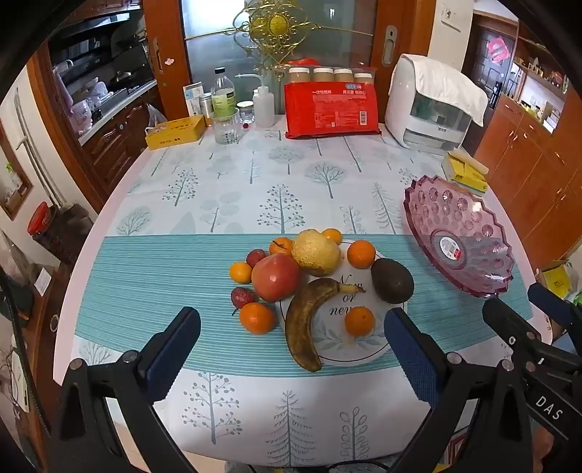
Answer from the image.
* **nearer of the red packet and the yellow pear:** yellow pear
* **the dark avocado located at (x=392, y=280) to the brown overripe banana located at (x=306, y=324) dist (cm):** 13.1
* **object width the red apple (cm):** 6.4
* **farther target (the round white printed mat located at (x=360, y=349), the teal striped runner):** teal striped runner
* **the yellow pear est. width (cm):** 6.9
